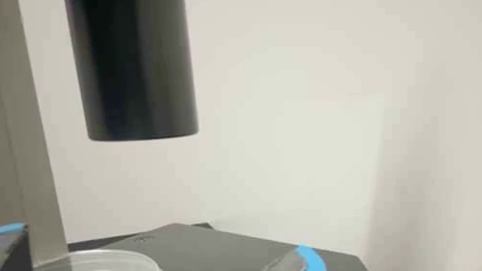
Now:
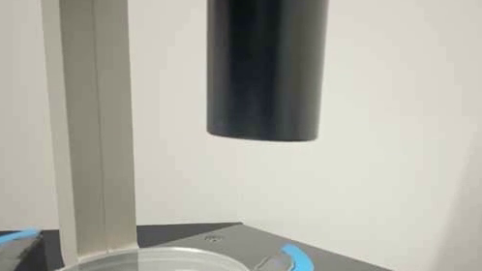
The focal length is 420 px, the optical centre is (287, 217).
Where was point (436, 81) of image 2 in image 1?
[349, 64]
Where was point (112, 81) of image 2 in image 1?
[19, 98]
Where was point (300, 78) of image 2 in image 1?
[170, 78]
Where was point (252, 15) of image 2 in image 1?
[110, 23]
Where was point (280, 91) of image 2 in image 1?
[151, 91]
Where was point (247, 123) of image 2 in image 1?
[125, 125]
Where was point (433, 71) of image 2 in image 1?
[345, 54]
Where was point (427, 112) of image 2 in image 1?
[346, 94]
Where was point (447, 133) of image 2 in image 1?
[366, 111]
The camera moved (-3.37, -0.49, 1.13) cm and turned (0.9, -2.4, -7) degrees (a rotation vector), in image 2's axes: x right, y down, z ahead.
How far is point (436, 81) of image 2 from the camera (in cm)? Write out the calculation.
In image 1: (349, 64)
Lens distortion: small
With the camera's turn undone = (349, 64) rotated by (-0.9, 2.4, 7) degrees = (385, 80)
Parallax in x = 385 − 436 = -51 px
Pixels from centre = 385 − 287 = 98 px
Depth = (focal length × move right − pixels from centre × move ahead) / parallax = (420 × (-3.37) − 98 × 1.13) / (-51) = (-1415.4 − 110.74) / (-51) = -1526.14 / (-51) = 29.9 cm
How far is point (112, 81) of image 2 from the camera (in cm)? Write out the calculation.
In image 1: (19, 98)
Lens distortion: small
With the camera's turn undone = (19, 98) rotated by (-0.9, 2.4, 7) degrees = (60, 78)
Parallax in x = 60 − 112 = -52 px
Pixels from centre = 60 − 287 = -227 px
Depth = (focal length × move right − pixels from centre × move ahead) / parallax = (420 × (-3.37) − (-227) × 1.13) / (-52) = (-1415.4 − (-256.51)) / (-52) = -1158.89 / (-52) = 22.3 cm
